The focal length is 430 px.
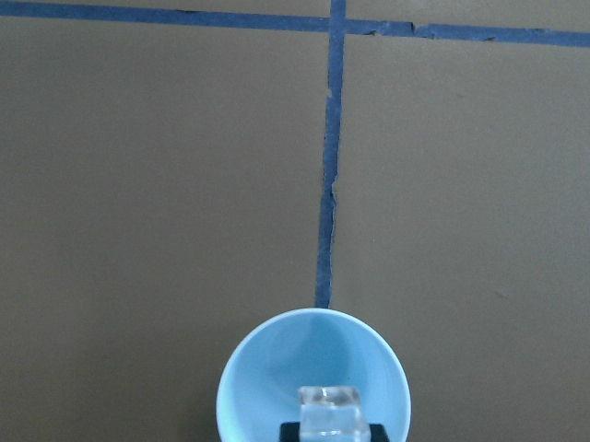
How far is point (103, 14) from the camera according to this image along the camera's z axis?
0.882 feet

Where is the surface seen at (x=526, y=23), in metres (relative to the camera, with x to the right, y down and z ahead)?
(0.147, -0.125, 0.271)

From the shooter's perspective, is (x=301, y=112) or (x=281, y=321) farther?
(x=301, y=112)

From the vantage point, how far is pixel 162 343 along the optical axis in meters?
0.25

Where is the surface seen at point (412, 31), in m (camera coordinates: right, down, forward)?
(0.074, -0.119, 0.270)

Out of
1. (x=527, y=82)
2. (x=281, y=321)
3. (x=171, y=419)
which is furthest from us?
(x=527, y=82)

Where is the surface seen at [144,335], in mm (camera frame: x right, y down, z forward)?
(-90, 69, 252)

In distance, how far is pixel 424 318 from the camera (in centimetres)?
25.4

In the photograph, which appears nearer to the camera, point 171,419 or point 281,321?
point 281,321

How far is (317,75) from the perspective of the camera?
0.875ft

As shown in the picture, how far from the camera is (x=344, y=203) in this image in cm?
26.0

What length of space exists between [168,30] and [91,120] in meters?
0.07

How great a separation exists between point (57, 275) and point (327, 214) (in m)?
0.17

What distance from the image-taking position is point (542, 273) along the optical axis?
25.7cm

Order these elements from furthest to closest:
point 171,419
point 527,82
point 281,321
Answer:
1. point 527,82
2. point 171,419
3. point 281,321

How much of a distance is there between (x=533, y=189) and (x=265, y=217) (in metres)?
0.17

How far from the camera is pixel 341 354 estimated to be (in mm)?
242

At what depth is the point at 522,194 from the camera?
261mm

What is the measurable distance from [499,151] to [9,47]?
31.3 centimetres

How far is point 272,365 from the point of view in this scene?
0.794 ft

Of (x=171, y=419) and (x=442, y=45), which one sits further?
(x=442, y=45)

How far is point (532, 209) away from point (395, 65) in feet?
0.40

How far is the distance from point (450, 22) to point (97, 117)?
229mm
